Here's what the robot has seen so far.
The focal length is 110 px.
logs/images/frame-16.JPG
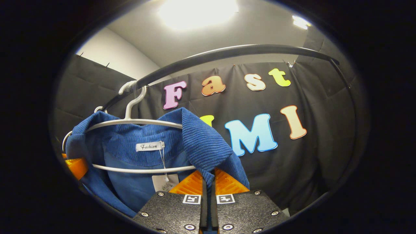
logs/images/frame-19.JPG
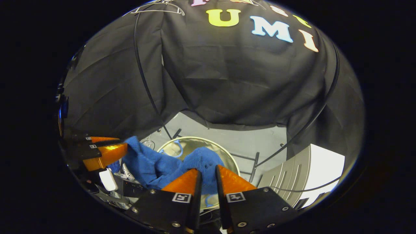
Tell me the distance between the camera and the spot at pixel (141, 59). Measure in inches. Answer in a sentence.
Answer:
Relative to the camera, the spot at pixel (141, 59) sits at a depth of 21.9 inches.
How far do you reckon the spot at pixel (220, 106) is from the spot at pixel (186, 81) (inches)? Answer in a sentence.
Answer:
The segment joining the spot at pixel (220, 106) and the spot at pixel (186, 81) has a length of 15.8 inches.
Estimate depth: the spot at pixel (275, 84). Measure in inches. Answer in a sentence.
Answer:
Judging by eye, the spot at pixel (275, 84) is 26.4 inches from the camera.
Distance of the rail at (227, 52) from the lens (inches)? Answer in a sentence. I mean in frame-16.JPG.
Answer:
In camera coordinates, the rail at (227, 52) has a depth of 4.3 inches.
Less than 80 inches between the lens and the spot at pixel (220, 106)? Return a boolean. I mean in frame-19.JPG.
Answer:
True
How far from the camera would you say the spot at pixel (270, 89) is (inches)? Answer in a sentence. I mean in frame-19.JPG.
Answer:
The spot at pixel (270, 89) lies at roughly 28.5 inches from the camera.
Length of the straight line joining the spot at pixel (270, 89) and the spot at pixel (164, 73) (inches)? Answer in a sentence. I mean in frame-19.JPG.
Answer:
The spot at pixel (164, 73) lies at a distance from the spot at pixel (270, 89) of about 36.0 inches.
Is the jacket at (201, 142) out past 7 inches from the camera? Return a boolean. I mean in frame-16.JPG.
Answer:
False
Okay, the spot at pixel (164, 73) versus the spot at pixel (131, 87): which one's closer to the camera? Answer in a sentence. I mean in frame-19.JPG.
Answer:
Looking at the spot at pixel (164, 73) and the spot at pixel (131, 87), the camera sits closer to the spot at pixel (131, 87).
